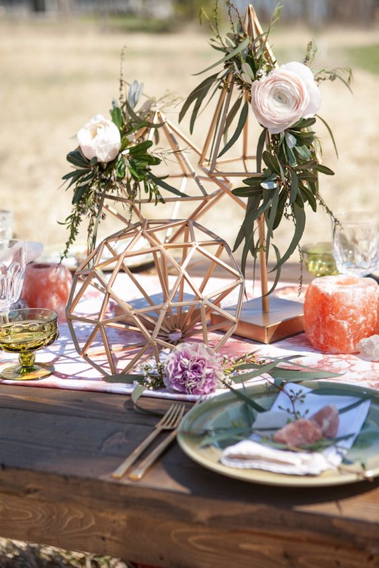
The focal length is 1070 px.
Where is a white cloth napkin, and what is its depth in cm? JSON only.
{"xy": [299, 459], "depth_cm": 117.1}
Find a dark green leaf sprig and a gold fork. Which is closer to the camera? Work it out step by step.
Dark green leaf sprig: pixel (116, 170), depth ~ 151.1 cm
Gold fork: pixel (158, 448), depth ~ 124.9 cm
Compare the depths: 124.9 < 151.1
Closer: gold fork
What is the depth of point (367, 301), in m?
1.54
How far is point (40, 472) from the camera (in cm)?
124.0
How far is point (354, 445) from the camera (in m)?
1.21
